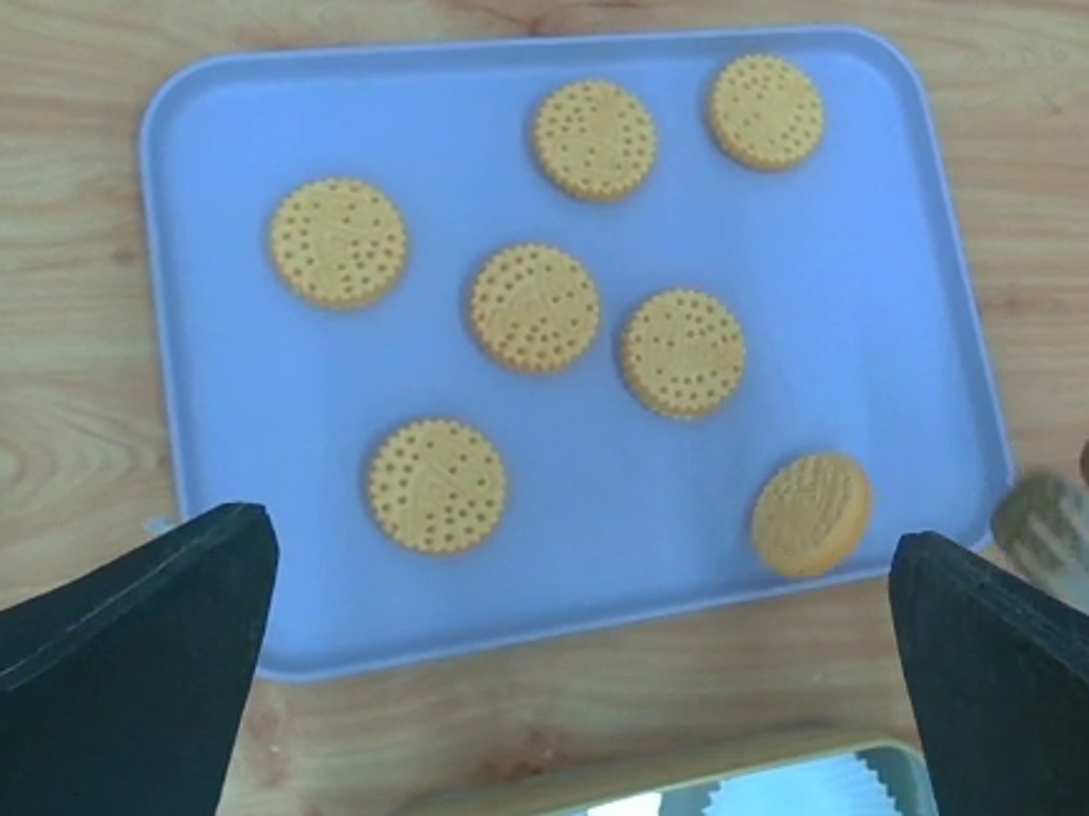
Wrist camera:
### How much is the width of the lilac tray? (Unit: centimetres) Round it.
31

### Teleop here, how wide is the cookie located at column 529, row 296 so I can set the jaws? (Unit: centimetres) Round it.
5

### Determine the distance from the lilac tray located at column 817, row 244 to the cookie located at column 529, row 296. (Unit: centimetres) Round it.
12

